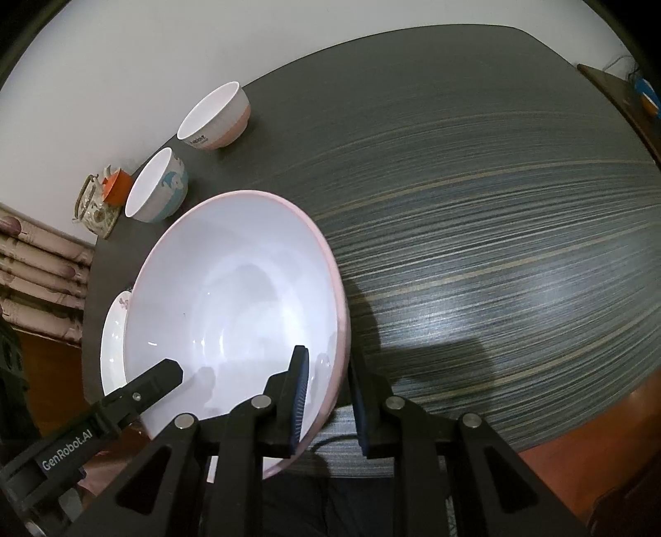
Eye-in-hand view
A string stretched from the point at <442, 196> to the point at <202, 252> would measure 176 mm.
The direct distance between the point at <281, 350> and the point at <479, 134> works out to 242 mm.
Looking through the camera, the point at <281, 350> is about 163 mm away.
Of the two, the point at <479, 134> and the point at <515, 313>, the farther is the point at <479, 134>.
